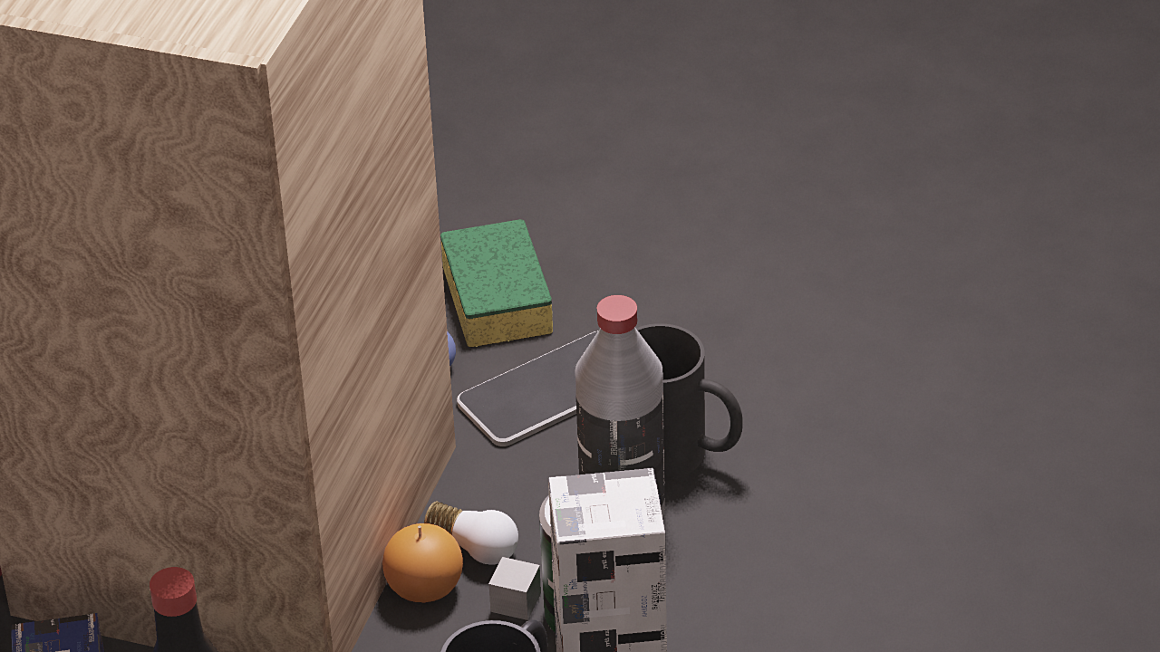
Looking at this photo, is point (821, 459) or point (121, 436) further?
point (821, 459)

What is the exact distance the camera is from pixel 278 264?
212.6 centimetres

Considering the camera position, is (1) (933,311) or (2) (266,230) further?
(1) (933,311)

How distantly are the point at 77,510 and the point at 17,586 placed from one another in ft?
0.38

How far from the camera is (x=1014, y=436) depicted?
257.6 centimetres

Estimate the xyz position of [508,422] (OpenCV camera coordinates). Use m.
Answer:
(-0.058, 0.078, 2.594)

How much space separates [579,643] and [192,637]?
280 mm

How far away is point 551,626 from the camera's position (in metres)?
2.42

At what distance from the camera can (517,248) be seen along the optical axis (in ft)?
8.91

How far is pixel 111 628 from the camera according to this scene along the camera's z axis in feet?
7.97

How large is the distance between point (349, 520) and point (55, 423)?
0.742 ft

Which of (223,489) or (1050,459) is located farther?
(1050,459)

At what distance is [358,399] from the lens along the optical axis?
7.625ft

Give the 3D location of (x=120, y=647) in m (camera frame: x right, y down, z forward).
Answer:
(-0.348, 0.244, 2.426)

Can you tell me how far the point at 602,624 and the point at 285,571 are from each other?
0.24 meters

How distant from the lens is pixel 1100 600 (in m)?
2.43

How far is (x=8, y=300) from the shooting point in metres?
2.23
